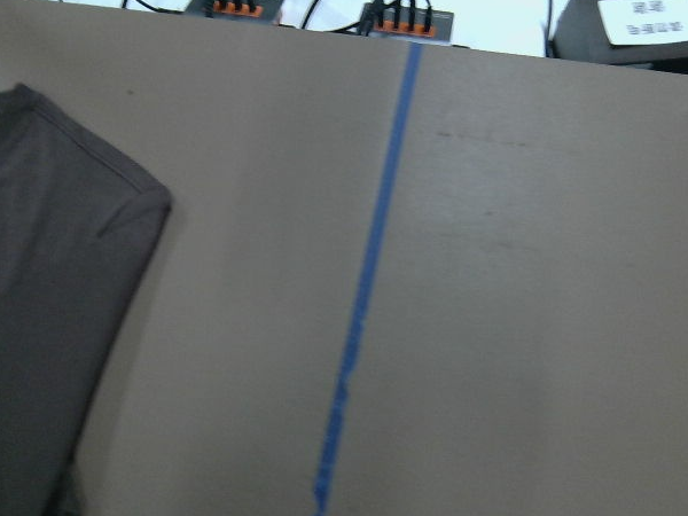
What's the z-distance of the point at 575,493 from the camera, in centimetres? 32.3
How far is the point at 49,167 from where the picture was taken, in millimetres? 407
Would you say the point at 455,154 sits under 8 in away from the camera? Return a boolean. false
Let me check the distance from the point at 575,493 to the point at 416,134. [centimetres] 26.3
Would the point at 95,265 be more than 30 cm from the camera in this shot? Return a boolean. true
